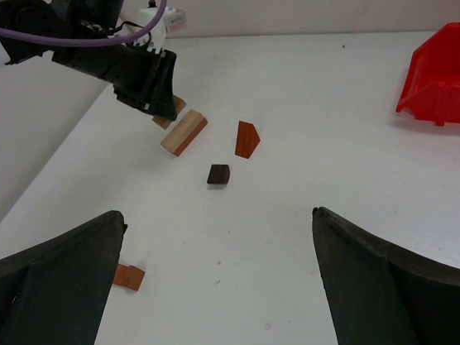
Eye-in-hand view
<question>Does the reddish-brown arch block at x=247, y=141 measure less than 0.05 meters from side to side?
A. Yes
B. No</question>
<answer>A</answer>
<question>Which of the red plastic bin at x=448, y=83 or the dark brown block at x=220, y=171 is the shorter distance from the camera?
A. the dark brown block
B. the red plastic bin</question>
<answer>B</answer>
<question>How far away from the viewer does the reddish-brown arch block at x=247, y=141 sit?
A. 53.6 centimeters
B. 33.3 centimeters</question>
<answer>A</answer>
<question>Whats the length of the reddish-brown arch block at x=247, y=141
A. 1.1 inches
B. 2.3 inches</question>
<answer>B</answer>
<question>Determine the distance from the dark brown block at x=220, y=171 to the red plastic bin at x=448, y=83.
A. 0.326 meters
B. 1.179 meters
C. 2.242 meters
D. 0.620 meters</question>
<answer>A</answer>
